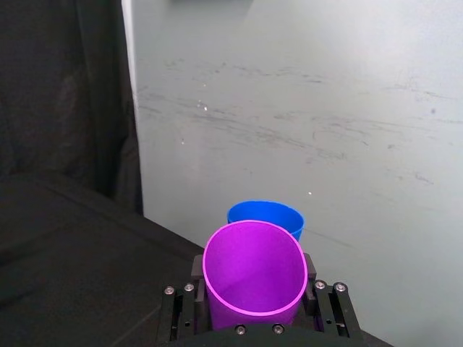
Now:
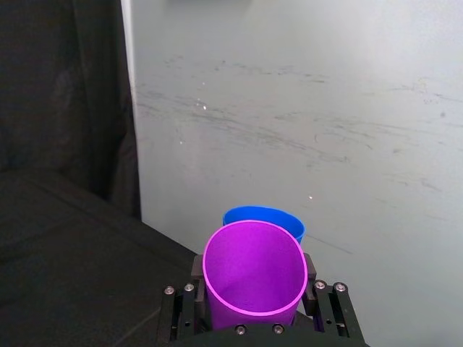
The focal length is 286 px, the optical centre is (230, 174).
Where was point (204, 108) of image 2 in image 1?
[205, 109]
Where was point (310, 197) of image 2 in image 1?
[309, 193]
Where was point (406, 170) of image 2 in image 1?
[401, 164]
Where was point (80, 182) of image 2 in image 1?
[85, 183]
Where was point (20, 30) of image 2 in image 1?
[27, 36]
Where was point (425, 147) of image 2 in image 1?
[418, 142]
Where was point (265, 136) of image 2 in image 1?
[265, 135]
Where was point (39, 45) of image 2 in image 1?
[44, 51]
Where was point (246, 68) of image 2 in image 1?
[245, 70]
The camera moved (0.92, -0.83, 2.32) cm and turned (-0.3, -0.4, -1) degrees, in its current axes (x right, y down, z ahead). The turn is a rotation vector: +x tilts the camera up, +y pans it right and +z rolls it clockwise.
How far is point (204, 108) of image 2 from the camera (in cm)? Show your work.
In image 1: (205, 109)
Lens distortion: small
Without the rotation = (205, 109) rotated by (0.3, 0.4, 1) degrees = (208, 107)
Parallax in x = 208 - 204 = 4 px, too small to triangulate
Depth: about 74.7 cm
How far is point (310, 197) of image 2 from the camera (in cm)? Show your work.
In image 1: (309, 193)
Lens distortion: small
Without the rotation = (309, 193) rotated by (0.3, 0.4, 1) degrees = (311, 193)
Parallax in y = 193 - 197 = -4 px, too small to triangulate
Depth: about 61.6 cm
